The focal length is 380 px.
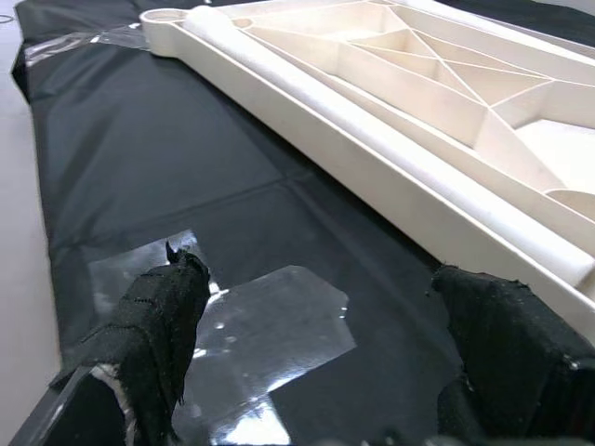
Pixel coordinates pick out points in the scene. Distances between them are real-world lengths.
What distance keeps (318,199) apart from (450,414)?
0.576ft

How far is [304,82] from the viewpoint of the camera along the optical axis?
29.5cm

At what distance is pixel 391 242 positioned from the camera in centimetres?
22.3

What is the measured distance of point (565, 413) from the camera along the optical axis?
6.2 cm

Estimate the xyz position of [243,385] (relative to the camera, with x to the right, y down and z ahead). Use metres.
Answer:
(-0.025, 0.069, 0.159)

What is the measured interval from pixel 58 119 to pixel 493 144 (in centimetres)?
34.2

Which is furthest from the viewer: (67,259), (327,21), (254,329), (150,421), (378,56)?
(327,21)

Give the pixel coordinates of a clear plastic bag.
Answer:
(271,325)

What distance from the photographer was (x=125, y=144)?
287 mm

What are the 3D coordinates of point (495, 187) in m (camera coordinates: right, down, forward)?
(0.113, -0.020, 0.219)

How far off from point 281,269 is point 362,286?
4.4 cm

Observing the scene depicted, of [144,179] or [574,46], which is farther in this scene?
[574,46]

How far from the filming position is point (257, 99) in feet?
1.022

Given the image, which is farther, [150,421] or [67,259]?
[67,259]

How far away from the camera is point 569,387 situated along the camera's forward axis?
60 mm

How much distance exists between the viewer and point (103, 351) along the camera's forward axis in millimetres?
61

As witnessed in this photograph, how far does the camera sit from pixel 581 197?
20.5 centimetres

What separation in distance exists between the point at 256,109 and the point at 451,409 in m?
0.276
